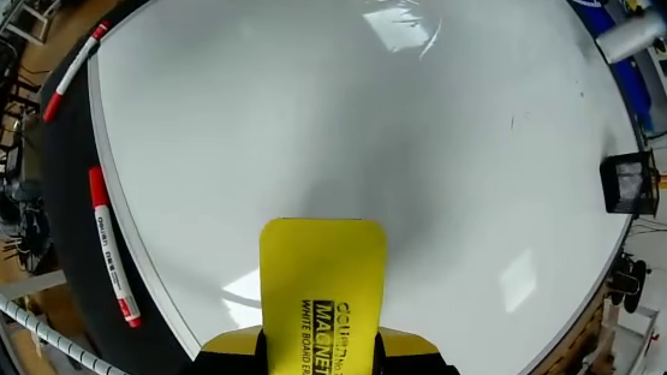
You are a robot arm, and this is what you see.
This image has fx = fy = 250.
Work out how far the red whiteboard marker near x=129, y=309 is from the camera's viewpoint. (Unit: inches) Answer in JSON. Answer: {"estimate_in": 6.3}
